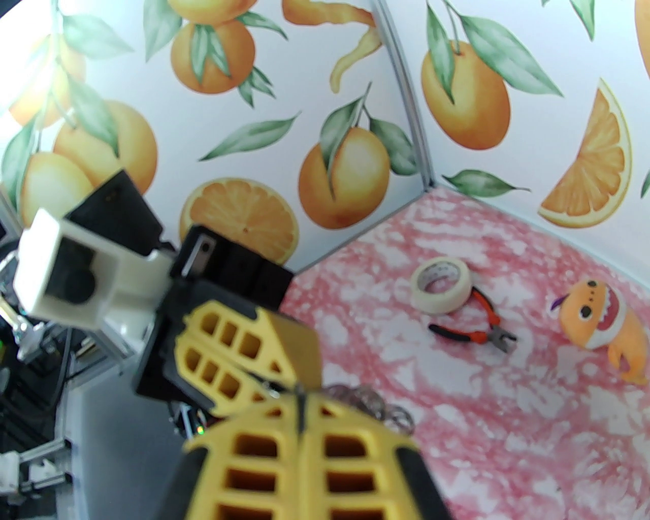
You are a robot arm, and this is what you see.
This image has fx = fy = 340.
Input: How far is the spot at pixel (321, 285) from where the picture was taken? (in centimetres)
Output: 74.9 centimetres
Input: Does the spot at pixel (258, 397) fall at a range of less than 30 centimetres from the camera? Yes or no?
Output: yes
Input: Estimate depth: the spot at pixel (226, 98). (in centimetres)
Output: 66.3 centimetres
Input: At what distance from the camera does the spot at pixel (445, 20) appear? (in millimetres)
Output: 558 millimetres
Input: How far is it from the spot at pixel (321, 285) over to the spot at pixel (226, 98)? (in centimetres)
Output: 45.8 centimetres
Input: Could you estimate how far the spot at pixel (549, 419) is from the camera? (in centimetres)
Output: 32.3 centimetres
